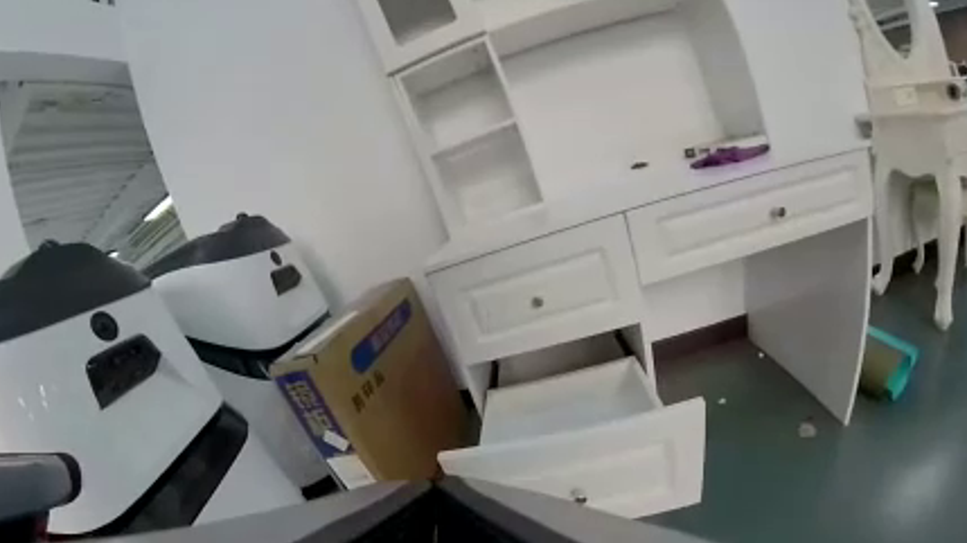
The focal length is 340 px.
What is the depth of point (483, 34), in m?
0.751
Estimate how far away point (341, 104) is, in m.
1.101
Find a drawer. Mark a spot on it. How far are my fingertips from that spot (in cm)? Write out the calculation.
Where the fingertips would meet: pixel (424, 472), depth ≈ 10.7 cm
Drawer: pixel (557, 287), depth ≈ 61.7 cm
Forward = object depth - fingertip depth = 61.7 - 10.7 = 51.0 cm
Right of the fingertips ≈ 21.6 cm
Down from the fingertips ≈ -10.1 cm
Straight-line distance = √(forward² + right² + down²) = √(51.0² + 21.6² + (-10.1)²) = 56.3 cm
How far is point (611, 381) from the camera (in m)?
0.709
